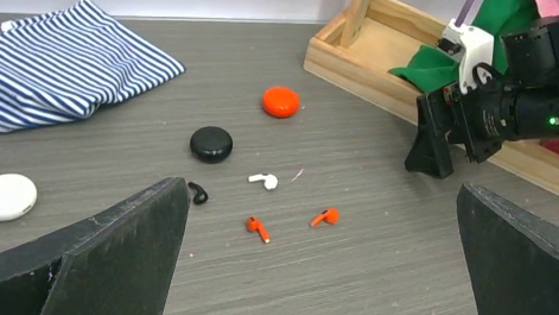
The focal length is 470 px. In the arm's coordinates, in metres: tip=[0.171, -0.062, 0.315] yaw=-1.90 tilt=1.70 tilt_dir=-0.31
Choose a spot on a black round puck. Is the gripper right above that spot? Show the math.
Black round puck: pixel (210, 140)
Going straight down, the gripper lands: below the picture
Offset right in the picture: about -0.073 m
Offset up in the picture: about 0.293 m
Picture right, in the arm's axes = (cos(yaw), sin(yaw)) = (cos(-1.90), sin(-1.90)) = (-0.323, -0.946)
Picture up, in the arm's axes = (-sin(yaw), cos(yaw)) = (0.946, -0.323)
Move = offset right * picture right + offset up * picture up = -0.073 * (-0.323, -0.946) + 0.293 * (0.946, -0.323) = (0.301, -0.026) m
New position = tip + move = (0.171, -0.062) + (0.301, -0.026) = (0.472, -0.088) m
Distance to move = sqrt(0.301^2 + (-0.026)^2) = 0.302 m
Lined up (within 0.02 m)? 0.302 >= 0.02, so no
